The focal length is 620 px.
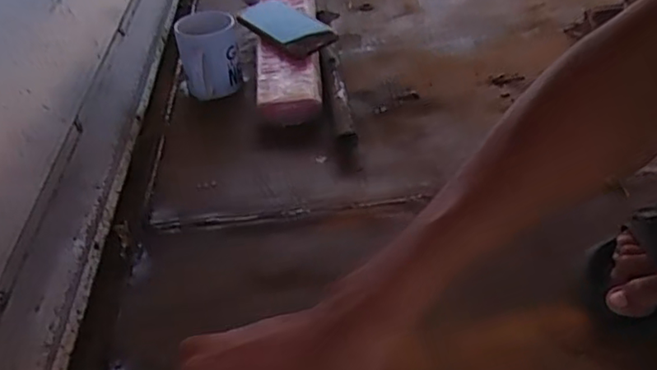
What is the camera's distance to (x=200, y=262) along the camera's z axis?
617 mm

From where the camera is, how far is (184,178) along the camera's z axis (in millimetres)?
736

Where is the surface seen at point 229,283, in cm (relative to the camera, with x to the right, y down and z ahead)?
(-9.5, 9.5, 60.1)

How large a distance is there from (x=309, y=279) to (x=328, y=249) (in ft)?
0.129

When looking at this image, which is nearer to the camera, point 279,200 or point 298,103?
point 279,200

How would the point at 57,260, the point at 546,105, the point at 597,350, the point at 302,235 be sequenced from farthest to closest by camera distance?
the point at 302,235 > the point at 57,260 > the point at 597,350 > the point at 546,105

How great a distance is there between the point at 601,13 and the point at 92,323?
0.830 metres

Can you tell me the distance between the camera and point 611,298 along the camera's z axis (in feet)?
1.727

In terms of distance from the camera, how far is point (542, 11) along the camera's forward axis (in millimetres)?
1081

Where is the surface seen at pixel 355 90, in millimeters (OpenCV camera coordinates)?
(38, -133, 880)

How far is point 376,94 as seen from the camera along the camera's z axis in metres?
0.872

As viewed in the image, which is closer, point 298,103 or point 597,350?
point 597,350

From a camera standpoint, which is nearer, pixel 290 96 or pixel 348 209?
pixel 348 209

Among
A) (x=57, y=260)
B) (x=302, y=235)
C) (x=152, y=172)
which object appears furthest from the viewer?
(x=152, y=172)

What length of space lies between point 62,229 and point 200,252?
131 millimetres

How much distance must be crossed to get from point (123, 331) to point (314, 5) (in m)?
0.653

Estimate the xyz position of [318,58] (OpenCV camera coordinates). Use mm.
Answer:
(-14, -178, 874)

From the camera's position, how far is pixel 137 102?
85.6 centimetres

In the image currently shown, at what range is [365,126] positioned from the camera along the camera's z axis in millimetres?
818

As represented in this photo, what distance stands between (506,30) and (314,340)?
2.867ft

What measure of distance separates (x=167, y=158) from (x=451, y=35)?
0.498 m

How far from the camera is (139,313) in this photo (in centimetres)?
57.5

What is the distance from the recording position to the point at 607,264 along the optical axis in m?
0.564
